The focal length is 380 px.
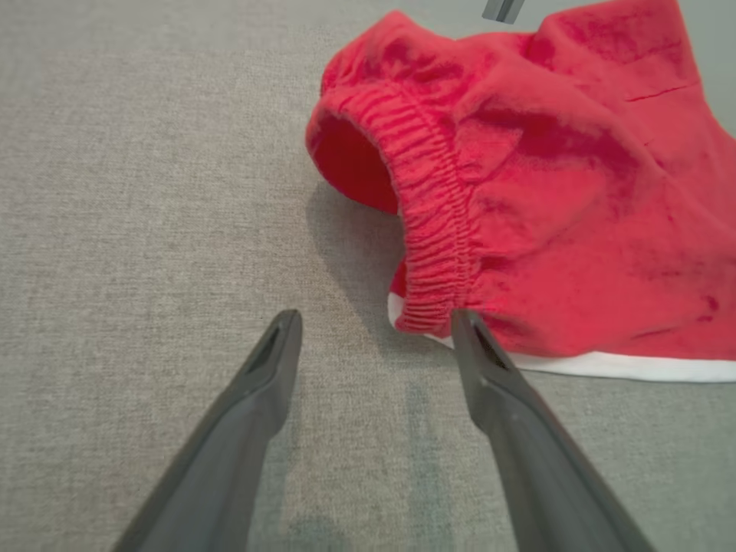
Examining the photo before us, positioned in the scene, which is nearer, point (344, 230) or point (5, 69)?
point (344, 230)

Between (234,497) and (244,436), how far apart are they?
1.0cm

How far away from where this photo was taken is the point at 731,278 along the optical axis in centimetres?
16.1

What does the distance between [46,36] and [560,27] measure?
27.2cm

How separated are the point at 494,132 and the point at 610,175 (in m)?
0.059

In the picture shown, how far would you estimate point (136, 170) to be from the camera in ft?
0.547

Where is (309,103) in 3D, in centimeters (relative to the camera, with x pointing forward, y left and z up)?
(20.9, 3.2, 9.4)

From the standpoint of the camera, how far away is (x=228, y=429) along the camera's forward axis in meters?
0.069

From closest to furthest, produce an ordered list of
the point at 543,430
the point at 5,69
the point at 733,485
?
the point at 543,430, the point at 733,485, the point at 5,69

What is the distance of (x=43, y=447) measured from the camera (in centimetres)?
11.2

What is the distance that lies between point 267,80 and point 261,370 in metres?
0.187

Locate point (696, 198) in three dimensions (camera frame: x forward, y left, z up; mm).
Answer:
(170, -156, 37)

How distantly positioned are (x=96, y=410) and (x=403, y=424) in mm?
100

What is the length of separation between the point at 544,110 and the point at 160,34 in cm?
22.9

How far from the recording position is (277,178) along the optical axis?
0.176 m

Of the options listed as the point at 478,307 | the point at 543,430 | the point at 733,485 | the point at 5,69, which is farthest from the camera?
the point at 5,69

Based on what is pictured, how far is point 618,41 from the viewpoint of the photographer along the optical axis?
0.173m

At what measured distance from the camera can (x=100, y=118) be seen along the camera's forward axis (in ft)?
0.590

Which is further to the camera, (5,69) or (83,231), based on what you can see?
(5,69)

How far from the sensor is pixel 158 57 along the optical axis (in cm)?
21.3

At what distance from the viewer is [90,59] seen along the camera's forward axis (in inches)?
8.06

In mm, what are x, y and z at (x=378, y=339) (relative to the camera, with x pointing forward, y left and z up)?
(146, -4, -25)

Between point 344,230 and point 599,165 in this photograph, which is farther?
point 344,230
